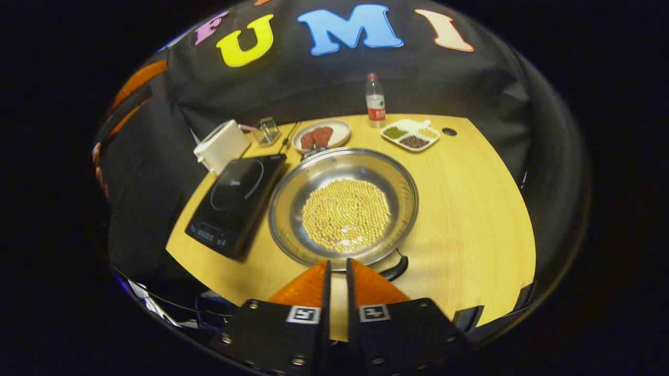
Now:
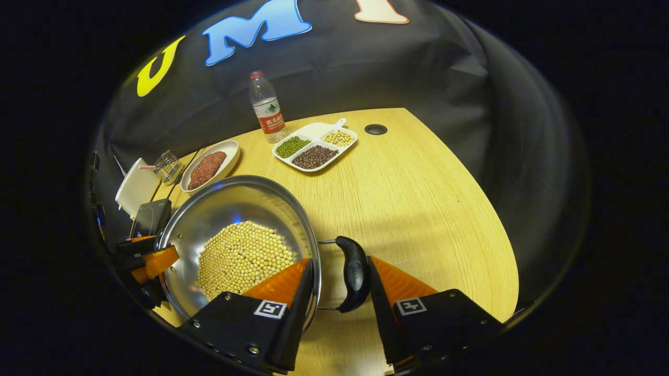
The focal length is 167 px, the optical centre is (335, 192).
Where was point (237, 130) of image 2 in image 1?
[335, 113]
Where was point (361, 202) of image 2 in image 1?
[445, 174]
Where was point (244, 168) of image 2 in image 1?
[356, 142]
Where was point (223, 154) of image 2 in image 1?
[331, 129]
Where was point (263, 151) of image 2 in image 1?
[369, 133]
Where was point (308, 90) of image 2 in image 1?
[400, 93]
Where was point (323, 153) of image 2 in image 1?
[419, 141]
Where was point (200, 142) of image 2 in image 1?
[297, 117]
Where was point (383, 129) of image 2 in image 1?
[454, 132]
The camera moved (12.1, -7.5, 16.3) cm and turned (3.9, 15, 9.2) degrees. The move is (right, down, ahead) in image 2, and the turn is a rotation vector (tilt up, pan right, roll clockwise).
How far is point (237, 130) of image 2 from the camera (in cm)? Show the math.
In image 1: (335, 113)
Lens distortion: too large to triangulate
Estimated depth ~ 48.8 cm
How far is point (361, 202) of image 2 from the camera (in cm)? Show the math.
In image 1: (445, 174)
Lens distortion: too large to triangulate
Estimated depth ~ 24.1 cm
